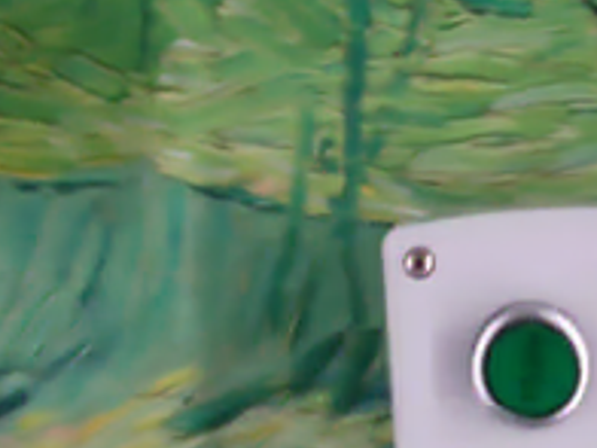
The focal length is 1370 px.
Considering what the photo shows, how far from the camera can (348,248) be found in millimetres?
421

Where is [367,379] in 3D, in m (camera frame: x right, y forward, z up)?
(0.021, 0.422, -0.047)

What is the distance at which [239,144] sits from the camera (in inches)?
16.68

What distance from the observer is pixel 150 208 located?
1.402 ft

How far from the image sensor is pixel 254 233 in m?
0.424

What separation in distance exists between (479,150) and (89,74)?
0.120 meters

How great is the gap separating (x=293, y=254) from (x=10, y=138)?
0.092 metres

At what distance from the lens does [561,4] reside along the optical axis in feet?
1.344

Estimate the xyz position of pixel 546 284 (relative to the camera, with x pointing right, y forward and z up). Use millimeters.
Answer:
(62, 341, -16)

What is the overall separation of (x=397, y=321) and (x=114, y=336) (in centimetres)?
11.5

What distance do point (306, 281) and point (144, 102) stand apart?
0.073 m

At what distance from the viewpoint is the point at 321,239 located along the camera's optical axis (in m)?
0.422

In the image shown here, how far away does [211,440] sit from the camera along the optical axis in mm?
428

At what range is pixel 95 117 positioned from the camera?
429mm

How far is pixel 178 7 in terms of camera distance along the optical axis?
16.71 inches

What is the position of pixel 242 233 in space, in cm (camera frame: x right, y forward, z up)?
(-1.7, 42.5, -0.3)

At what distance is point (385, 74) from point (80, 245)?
10.5 centimetres
